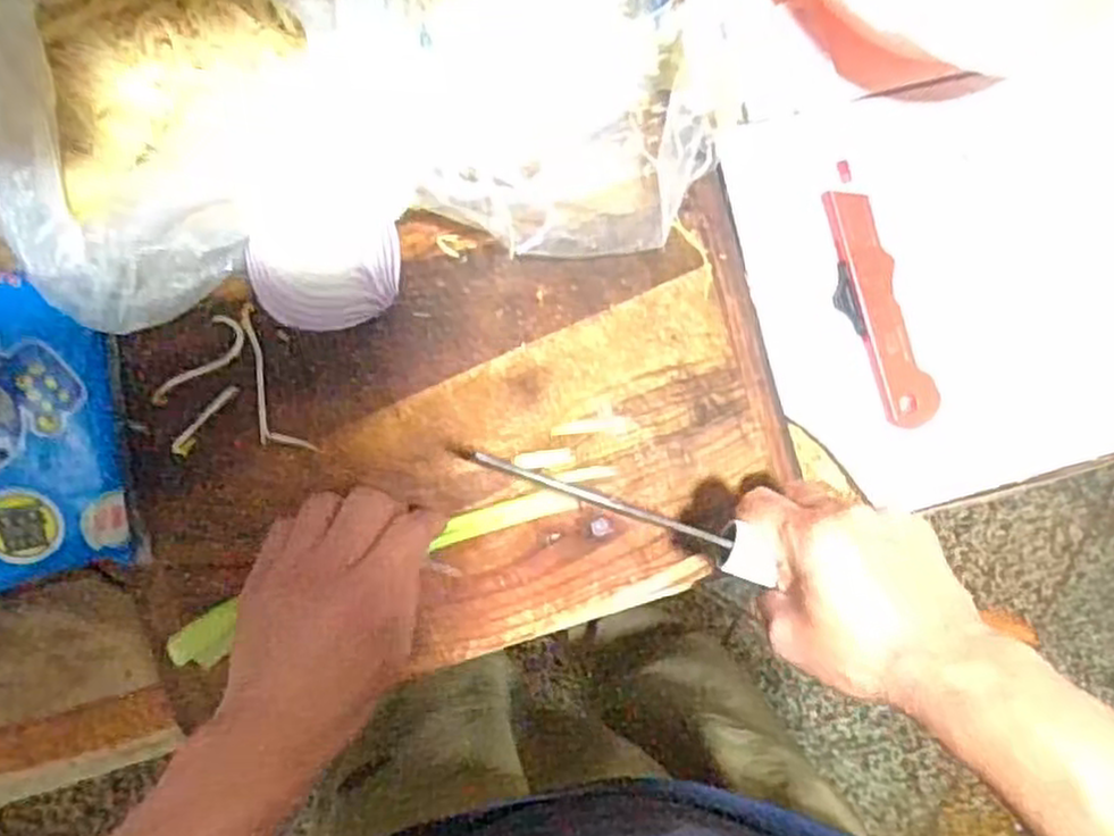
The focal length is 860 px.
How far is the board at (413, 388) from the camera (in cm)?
51.0
